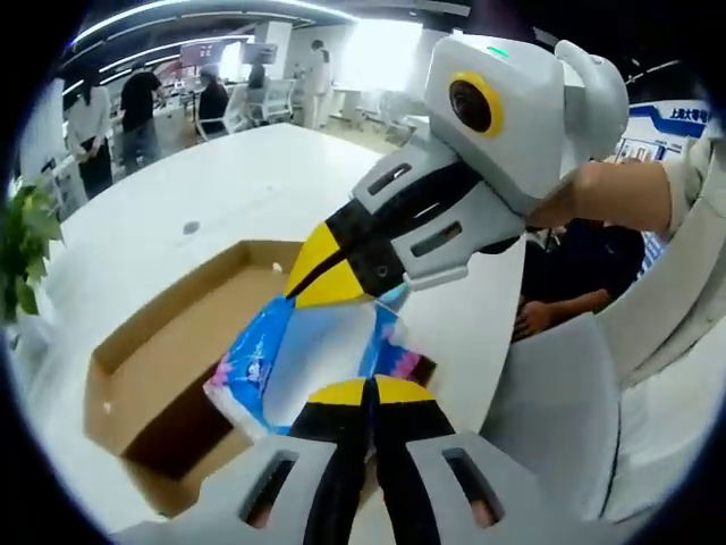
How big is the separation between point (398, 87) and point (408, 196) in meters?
5.115

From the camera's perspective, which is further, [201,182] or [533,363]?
[201,182]

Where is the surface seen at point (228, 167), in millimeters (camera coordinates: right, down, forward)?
(-420, -301, 567)

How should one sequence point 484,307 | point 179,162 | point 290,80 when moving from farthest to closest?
1. point 290,80
2. point 179,162
3. point 484,307

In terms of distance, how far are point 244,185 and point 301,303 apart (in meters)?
0.525

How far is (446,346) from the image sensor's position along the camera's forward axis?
0.323 meters

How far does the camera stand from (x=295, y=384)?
0.367 feet

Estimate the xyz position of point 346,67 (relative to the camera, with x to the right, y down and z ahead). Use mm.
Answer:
(-545, -4377, 3795)

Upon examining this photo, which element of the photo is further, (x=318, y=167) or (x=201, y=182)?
(x=318, y=167)

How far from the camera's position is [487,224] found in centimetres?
10.1

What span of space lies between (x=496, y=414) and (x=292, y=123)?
4.096m

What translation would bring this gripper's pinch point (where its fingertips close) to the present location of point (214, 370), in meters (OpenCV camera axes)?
(-0.133, 0.036, 0.037)

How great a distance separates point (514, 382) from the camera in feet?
0.954

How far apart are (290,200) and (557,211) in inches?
19.71

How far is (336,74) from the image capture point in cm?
393.1

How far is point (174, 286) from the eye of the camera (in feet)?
0.772

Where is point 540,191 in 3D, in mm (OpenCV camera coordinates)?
(65, -30, 72)

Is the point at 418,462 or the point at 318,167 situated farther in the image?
the point at 318,167

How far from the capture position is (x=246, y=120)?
214.0 centimetres

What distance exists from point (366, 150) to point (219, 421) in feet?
2.976

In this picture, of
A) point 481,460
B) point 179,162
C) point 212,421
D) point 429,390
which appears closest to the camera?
point 481,460

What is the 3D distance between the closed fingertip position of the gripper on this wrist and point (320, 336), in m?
0.029

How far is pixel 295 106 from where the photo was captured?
9.395 ft

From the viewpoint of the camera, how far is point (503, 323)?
14.79 inches

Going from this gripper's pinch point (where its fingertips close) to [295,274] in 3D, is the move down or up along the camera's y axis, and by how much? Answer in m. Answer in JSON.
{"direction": "up", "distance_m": 0.048}

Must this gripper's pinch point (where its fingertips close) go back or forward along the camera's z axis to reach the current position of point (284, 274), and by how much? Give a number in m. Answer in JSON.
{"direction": "forward", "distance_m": 0.151}

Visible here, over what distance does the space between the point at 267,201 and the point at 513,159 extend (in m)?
0.508
